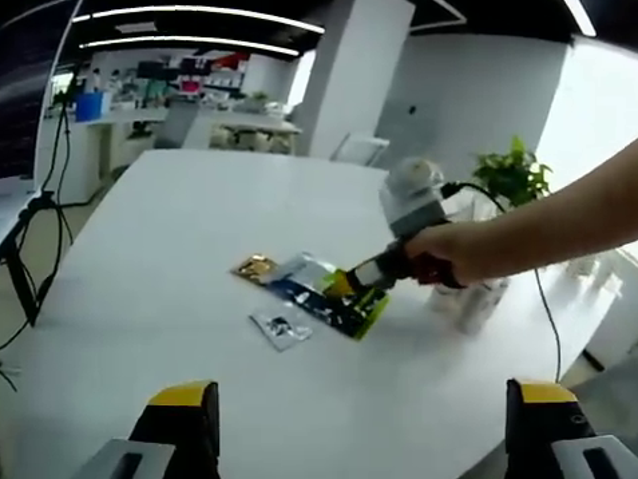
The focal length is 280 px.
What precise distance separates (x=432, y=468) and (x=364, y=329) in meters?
0.186

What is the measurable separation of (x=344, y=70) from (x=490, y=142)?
1.591 meters

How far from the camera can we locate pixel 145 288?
0.310 meters

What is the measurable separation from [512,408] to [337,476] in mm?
165

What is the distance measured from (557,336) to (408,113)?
3.336 meters

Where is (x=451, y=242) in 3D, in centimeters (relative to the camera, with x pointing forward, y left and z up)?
(24.1, -12.1, -0.2)

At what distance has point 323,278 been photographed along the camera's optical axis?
1.349ft

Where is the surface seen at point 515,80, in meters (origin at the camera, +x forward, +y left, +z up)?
(1.934, -1.818, 1.611)

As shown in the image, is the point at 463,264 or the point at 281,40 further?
the point at 281,40

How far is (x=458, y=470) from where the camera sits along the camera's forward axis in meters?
0.169

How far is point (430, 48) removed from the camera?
278.9cm

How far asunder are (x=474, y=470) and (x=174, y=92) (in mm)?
5737

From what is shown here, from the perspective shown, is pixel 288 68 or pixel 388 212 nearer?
pixel 388 212

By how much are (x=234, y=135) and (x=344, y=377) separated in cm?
440.7

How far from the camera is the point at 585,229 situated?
153mm

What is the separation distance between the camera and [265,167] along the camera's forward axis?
930 millimetres

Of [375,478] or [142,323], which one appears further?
[142,323]

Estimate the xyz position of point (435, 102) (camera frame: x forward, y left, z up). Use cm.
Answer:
(279.1, -127.7, 161.0)

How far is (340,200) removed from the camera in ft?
2.538

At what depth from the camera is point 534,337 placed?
0.369 metres

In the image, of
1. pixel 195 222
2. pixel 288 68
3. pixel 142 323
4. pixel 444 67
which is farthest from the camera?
pixel 288 68

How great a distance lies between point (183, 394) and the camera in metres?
0.087

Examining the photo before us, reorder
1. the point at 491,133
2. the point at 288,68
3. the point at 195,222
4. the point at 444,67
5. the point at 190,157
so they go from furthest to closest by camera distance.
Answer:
the point at 288,68 > the point at 444,67 > the point at 491,133 > the point at 190,157 > the point at 195,222
